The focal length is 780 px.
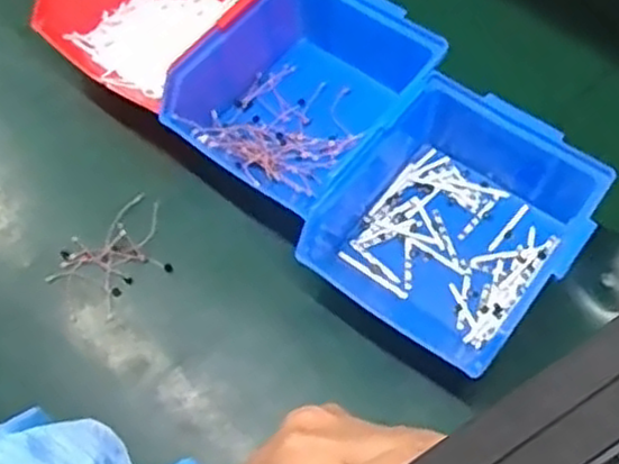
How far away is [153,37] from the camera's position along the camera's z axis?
0.548 meters

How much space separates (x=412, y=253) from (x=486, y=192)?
6.3 cm

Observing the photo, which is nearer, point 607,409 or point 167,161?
point 607,409

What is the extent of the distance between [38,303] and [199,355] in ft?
0.340

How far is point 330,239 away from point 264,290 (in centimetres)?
5.1

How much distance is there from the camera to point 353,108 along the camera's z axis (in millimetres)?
524

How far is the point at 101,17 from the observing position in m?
0.551

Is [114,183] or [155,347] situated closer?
[155,347]

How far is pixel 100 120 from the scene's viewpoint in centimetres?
53.4

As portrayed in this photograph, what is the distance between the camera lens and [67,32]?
0.532m

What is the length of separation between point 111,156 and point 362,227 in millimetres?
172

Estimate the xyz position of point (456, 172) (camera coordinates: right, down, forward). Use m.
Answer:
(0.093, -0.037, 0.500)

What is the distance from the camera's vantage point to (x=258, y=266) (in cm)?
47.4

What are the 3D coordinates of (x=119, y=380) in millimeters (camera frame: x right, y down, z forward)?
(-108, 85, 442)

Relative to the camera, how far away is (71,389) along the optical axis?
1.439 ft

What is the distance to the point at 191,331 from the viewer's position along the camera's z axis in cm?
45.4

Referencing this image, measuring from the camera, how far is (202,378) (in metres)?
0.441

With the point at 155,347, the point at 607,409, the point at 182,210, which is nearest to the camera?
the point at 607,409

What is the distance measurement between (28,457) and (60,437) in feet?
0.053

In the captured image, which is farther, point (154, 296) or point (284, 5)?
point (284, 5)

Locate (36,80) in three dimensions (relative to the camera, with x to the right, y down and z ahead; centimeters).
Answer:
(-18.9, -10.5, 54.6)

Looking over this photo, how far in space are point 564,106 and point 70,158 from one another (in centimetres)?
36.4

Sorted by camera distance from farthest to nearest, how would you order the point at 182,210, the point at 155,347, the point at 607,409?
the point at 182,210 → the point at 155,347 → the point at 607,409
